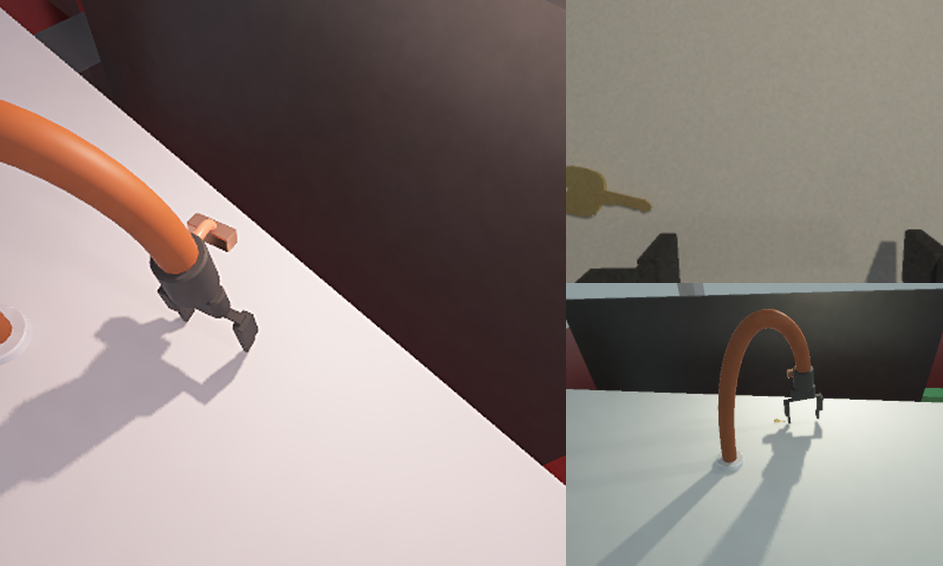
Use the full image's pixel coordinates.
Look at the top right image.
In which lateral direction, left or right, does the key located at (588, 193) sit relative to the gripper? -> left
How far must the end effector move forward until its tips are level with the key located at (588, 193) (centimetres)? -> around 0.9 centimetres
